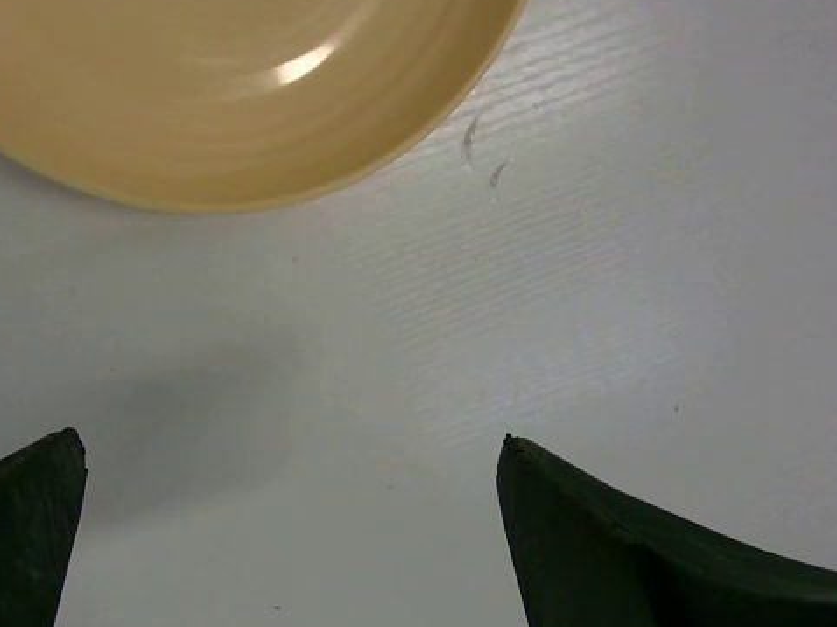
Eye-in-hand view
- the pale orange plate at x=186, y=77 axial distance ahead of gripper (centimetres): 11.4
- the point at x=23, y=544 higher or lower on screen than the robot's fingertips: lower
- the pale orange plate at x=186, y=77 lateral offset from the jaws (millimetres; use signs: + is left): 34
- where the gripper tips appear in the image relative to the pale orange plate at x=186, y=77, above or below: below
